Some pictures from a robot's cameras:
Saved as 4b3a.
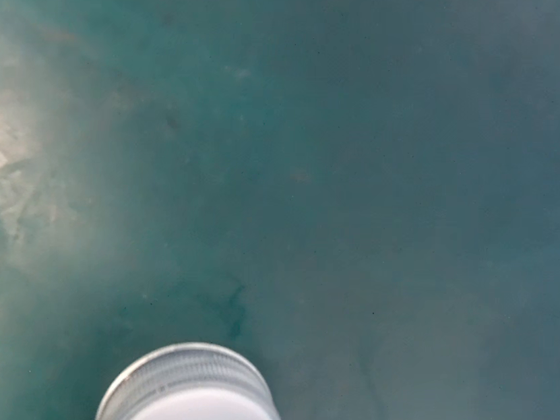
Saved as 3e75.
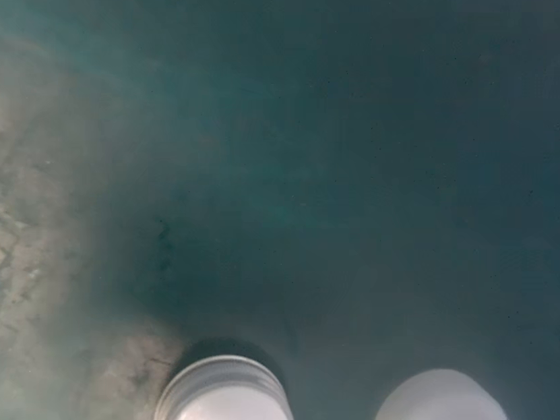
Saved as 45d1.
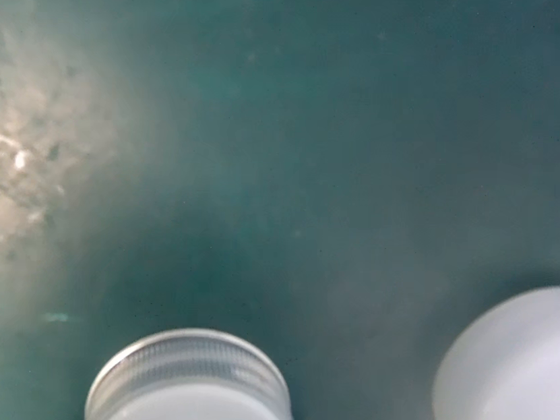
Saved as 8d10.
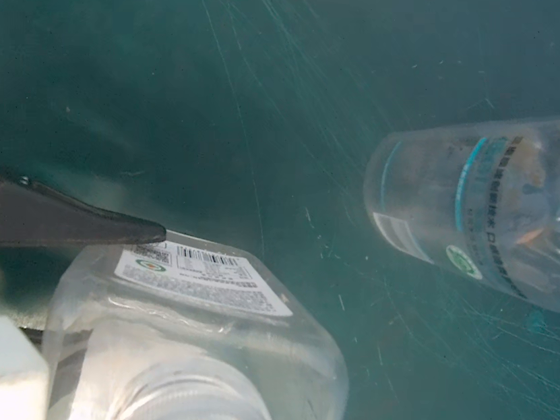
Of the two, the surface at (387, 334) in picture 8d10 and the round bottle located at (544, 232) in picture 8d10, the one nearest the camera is the round bottle located at (544, 232) in picture 8d10.
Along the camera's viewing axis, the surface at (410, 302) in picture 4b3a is 11.2 centimeters out.
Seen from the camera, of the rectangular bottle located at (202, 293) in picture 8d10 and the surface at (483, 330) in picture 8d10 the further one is the surface at (483, 330) in picture 8d10.
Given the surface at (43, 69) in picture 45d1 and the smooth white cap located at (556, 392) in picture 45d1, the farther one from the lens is the smooth white cap located at (556, 392) in picture 45d1.
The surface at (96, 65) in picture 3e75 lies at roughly 10.7 centimeters from the camera.
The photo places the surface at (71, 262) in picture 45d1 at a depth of 7.0 centimeters.
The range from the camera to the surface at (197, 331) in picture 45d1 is 8.0 centimeters.
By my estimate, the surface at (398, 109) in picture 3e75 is 13.6 centimeters from the camera.
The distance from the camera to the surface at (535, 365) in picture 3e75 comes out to 17.0 centimeters.
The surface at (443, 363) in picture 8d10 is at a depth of 30.4 centimeters.
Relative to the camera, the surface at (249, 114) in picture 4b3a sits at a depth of 8.9 centimeters.
